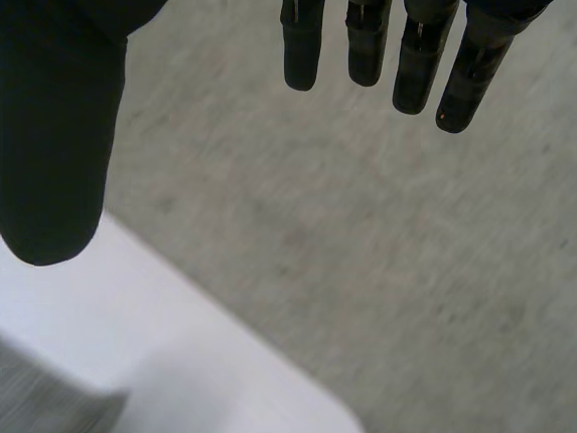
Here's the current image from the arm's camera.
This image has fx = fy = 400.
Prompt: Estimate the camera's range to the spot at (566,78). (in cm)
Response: 51.7

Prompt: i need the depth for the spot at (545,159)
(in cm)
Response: 53.2

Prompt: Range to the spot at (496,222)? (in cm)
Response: 54.9

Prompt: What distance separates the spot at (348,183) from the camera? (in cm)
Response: 56.4

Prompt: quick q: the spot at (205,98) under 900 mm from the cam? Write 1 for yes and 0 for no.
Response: 1

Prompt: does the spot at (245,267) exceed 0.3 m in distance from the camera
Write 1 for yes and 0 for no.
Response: 1

